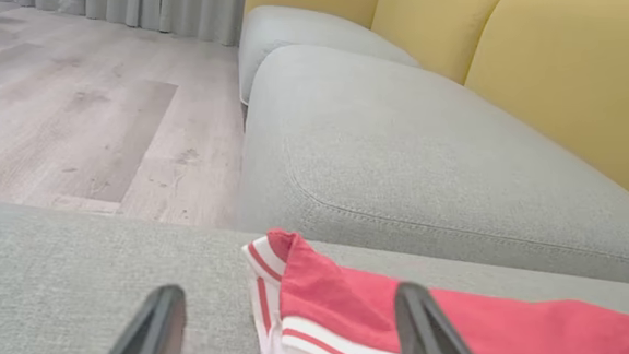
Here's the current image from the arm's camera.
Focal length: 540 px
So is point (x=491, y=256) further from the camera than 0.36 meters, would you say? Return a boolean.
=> True
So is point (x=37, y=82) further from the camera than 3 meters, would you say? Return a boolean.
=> False
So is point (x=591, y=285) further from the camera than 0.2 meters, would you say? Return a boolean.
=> True
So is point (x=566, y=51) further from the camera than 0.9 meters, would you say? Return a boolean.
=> True
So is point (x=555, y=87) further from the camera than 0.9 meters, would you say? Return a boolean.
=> True
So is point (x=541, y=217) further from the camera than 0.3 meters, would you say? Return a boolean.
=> True
